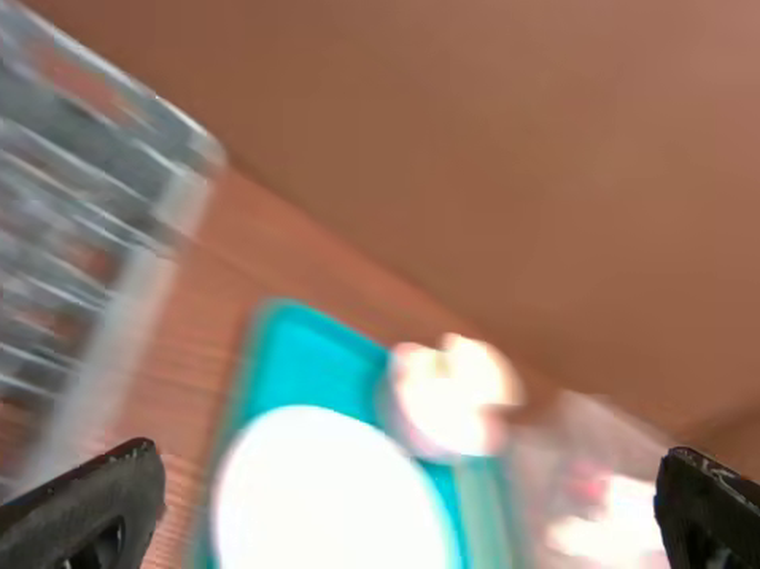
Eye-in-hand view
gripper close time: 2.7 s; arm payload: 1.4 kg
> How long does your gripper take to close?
My gripper takes 2.7 s to close.
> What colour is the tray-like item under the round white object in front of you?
Teal
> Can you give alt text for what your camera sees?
A blurry view of a wooden surface with a clear rack, a teal tray and a round white object, with dark gripper fingers at the lower edges.
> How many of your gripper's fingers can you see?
Two
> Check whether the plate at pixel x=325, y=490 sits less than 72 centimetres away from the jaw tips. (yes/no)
yes
